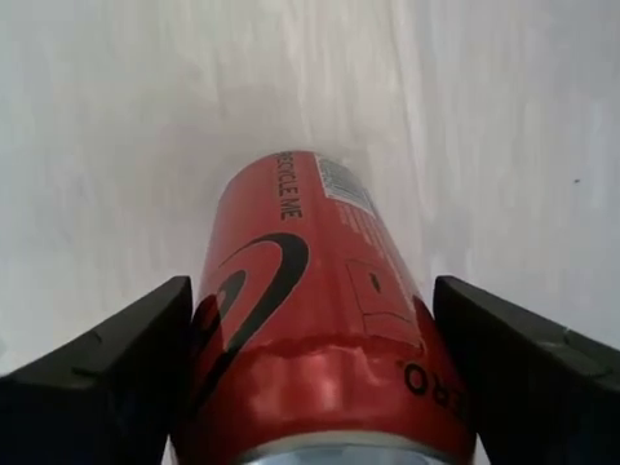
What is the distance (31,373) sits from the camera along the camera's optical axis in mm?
57

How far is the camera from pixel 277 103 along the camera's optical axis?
179 mm

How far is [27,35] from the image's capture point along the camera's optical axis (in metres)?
0.160

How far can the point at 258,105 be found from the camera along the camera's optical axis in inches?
7.02

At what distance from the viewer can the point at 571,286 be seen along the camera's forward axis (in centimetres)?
21.7

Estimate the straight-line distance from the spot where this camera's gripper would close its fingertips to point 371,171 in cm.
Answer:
9.7

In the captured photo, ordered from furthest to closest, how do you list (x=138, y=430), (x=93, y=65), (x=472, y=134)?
(x=472, y=134) → (x=93, y=65) → (x=138, y=430)

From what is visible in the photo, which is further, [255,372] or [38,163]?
[38,163]

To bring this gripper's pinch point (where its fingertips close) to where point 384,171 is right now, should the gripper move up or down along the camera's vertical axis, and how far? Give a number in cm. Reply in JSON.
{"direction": "up", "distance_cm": 4.6}

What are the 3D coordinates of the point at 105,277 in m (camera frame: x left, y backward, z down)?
(0.094, -0.187, 0.020)

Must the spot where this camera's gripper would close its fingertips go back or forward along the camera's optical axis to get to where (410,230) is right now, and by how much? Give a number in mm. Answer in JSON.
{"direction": "forward", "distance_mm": 90}

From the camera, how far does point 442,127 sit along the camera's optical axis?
190mm

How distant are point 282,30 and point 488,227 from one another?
0.423 feet

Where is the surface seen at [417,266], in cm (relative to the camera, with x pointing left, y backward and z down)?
(-5.1, -20.4, 1.6)

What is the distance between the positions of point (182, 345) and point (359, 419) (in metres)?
0.041

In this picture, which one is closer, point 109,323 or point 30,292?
point 109,323

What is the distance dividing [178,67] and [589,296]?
0.732 ft

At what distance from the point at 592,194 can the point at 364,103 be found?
11.7 centimetres

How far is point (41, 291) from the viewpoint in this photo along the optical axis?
0.184m

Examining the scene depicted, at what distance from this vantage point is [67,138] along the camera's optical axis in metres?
0.171

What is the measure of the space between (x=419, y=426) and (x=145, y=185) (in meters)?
0.150

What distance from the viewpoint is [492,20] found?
0.182 metres

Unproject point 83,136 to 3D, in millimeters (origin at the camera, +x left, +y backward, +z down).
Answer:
(96, -172, -41)

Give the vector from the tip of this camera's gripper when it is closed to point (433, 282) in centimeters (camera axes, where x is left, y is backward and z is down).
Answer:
(-5.7, -9.8, 0.5)

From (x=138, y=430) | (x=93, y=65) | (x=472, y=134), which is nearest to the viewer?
(x=138, y=430)

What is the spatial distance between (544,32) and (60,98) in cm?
20.7

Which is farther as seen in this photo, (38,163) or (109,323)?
(38,163)
